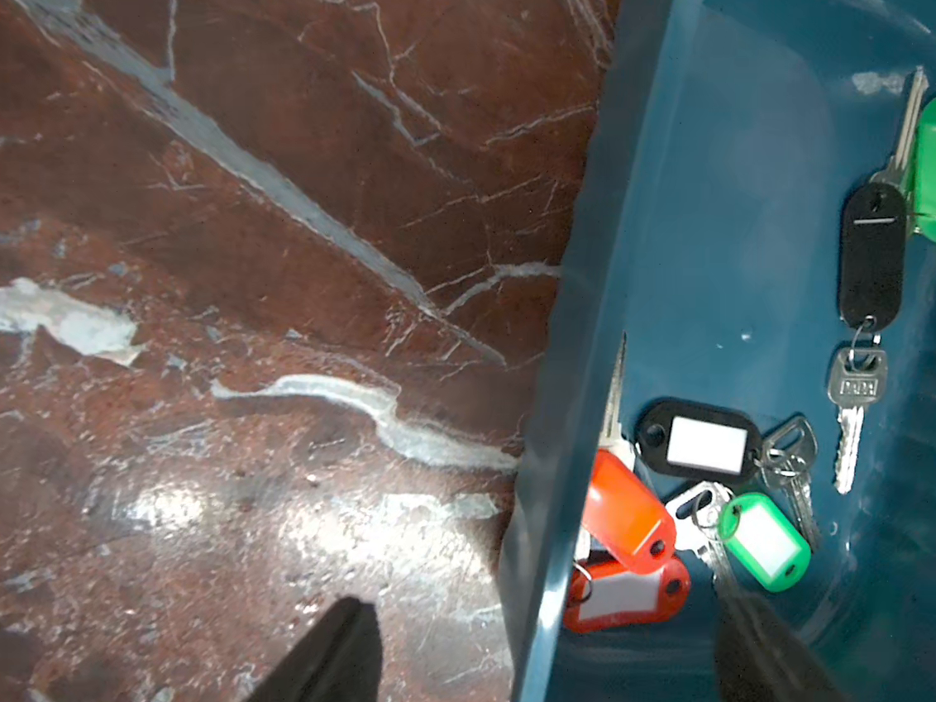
To land on the green-tagged key near (x=761, y=536), should the black-tagged key near (x=877, y=205) move up or down on screen? down
Determine whether the black-tagged key near (x=877, y=205) must move left or right to become horizontally centred in the image. left
Quick check: is the black-tagged key near (x=877, y=205) too wide for fingers that open to 0.05 metres? no
